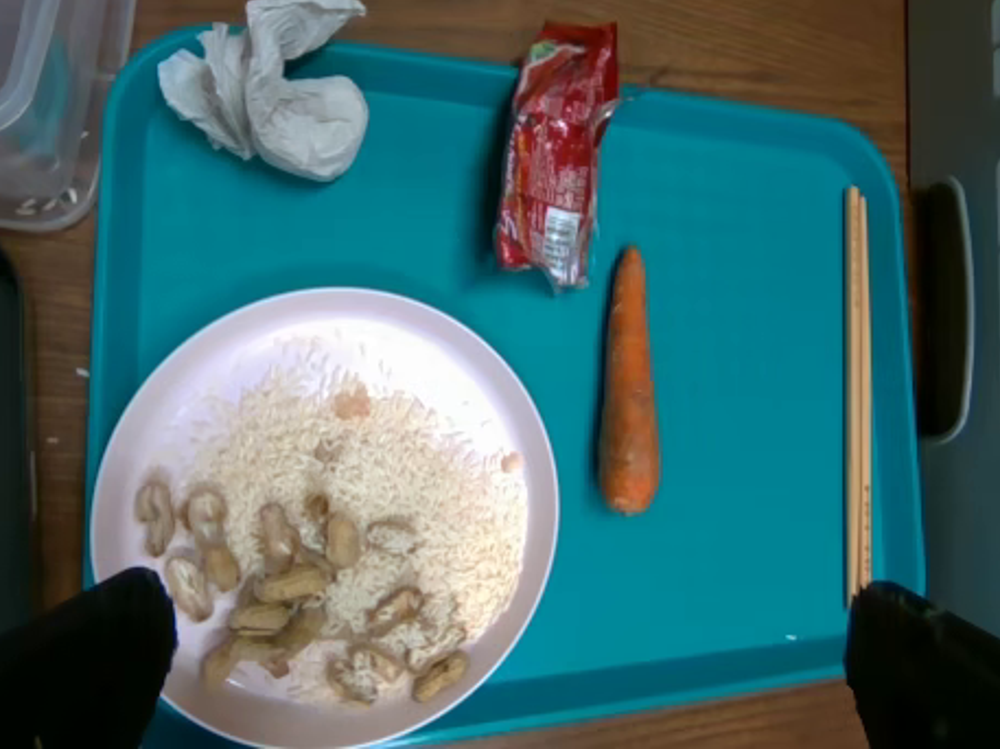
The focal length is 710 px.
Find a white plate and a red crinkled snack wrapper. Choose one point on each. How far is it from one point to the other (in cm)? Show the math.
White plate: at (414, 353), depth ~ 31.5 cm
Red crinkled snack wrapper: at (565, 93), depth ~ 33.7 cm
Offset in the image plane ~ 14.2 cm
Depth offset = 33.7 - 31.5 = 2.2 cm
Distance = sqrt(offset in the image plane**2 + depth offset**2) = sqrt(14.2**2 + 2.2**2) = 14.4 cm
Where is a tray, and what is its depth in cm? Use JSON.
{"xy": [692, 609], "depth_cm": 36.1}
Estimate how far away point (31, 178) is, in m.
0.25
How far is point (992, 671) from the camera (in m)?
0.07
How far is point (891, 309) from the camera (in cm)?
41.0
